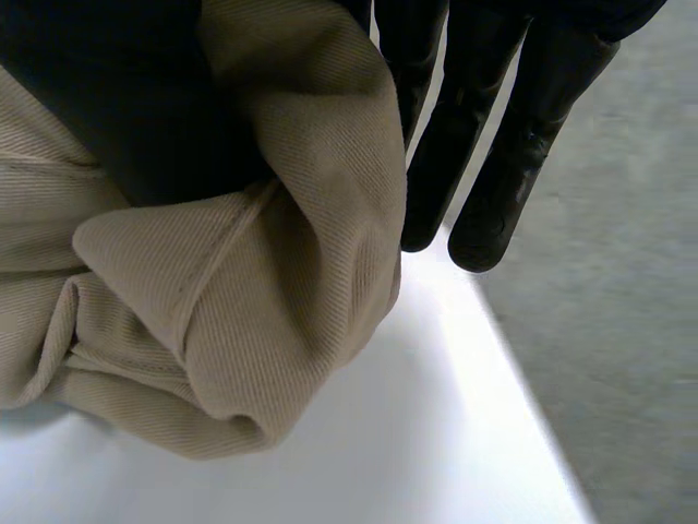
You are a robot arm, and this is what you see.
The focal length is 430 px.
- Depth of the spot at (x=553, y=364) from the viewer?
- 22.7 inches or so.
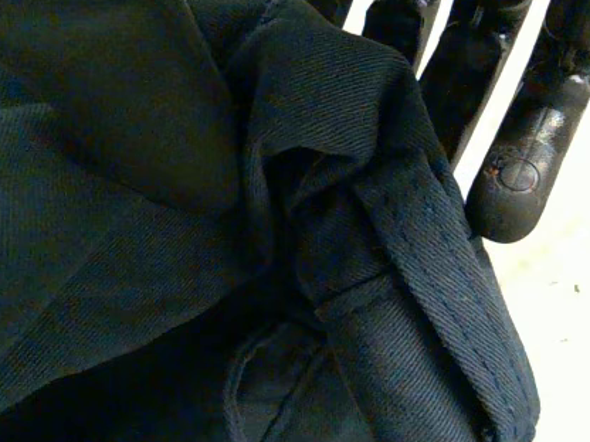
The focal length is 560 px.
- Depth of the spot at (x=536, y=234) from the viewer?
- 24.0 inches or so.
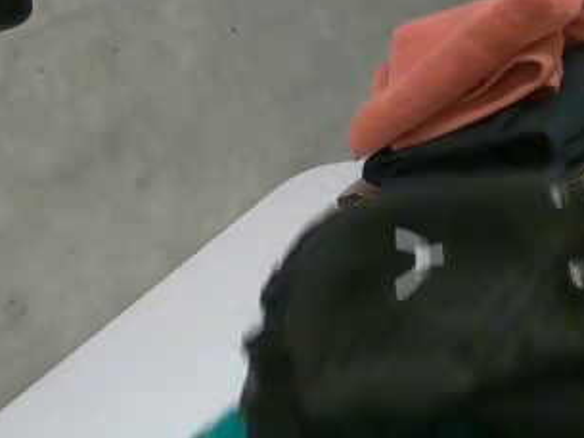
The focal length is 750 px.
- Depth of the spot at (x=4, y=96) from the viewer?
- 28.5 inches or so.
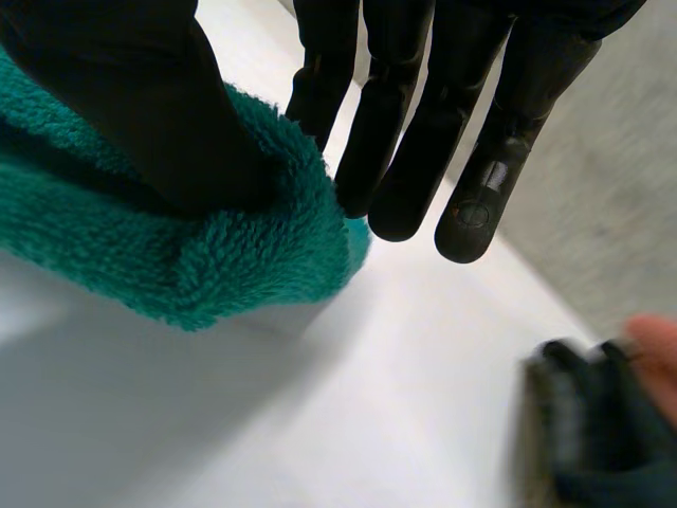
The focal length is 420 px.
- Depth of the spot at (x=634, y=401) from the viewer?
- 9.3 inches or so.
